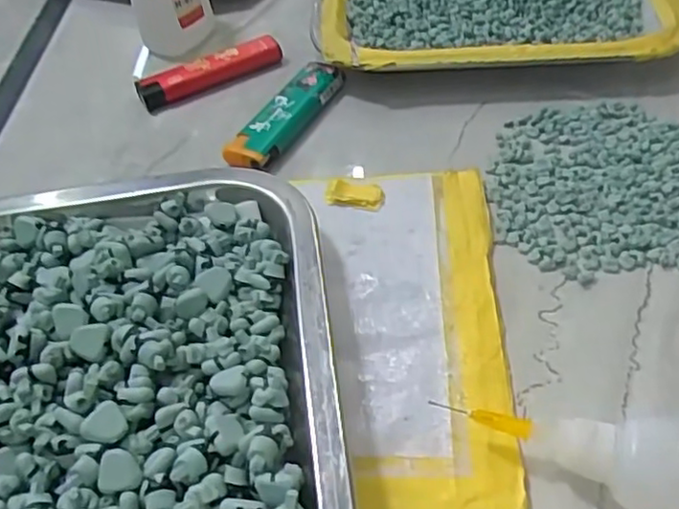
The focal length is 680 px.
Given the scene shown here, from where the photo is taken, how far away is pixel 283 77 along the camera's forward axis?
1.229 ft

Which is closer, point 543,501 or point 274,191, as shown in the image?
point 543,501

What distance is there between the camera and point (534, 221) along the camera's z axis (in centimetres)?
27.4

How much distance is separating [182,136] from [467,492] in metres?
0.221

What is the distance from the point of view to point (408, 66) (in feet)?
1.084

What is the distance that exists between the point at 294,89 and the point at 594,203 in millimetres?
155

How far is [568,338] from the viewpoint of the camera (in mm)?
238

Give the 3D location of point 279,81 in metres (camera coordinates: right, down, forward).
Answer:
(-0.033, -0.096, 0.374)

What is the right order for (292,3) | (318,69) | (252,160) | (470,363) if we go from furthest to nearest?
(292,3), (318,69), (252,160), (470,363)

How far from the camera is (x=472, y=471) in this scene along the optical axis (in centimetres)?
20.5

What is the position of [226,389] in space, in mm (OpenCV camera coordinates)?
(-35, 42, 208)

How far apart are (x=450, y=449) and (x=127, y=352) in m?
0.107

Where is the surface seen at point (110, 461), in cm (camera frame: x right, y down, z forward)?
(-6.3, 5.7, 18.6)

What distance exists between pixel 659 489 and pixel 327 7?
0.294 meters

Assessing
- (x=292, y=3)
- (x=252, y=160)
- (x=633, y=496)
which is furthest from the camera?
(x=292, y=3)

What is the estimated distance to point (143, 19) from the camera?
15.13 inches

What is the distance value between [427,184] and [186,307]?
0.386 ft

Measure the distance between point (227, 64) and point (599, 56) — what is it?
18.9 centimetres

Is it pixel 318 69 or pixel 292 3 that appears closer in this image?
pixel 318 69

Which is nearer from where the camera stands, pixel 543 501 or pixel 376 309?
pixel 543 501

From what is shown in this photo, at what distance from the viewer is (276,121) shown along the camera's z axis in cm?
32.2

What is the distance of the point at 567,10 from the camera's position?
37.3cm

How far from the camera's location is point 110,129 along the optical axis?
1.173 feet
